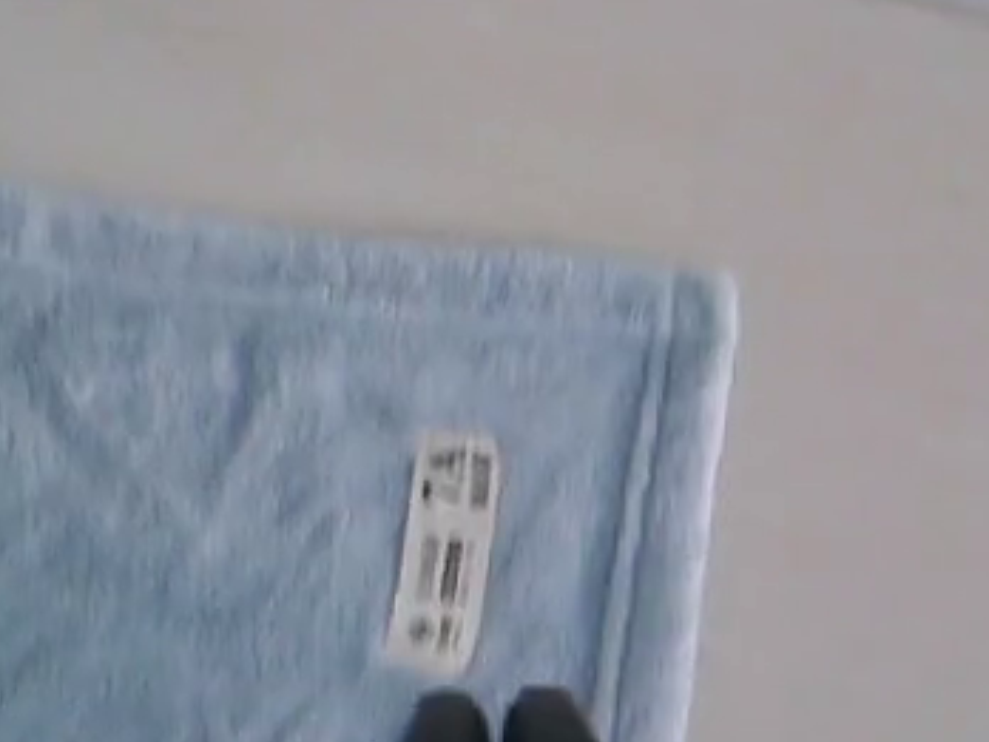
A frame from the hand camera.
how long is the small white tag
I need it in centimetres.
About 5.8 centimeters.
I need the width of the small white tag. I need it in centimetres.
About 2.0 centimeters.
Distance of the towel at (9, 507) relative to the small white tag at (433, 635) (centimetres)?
About 10.5 centimeters.
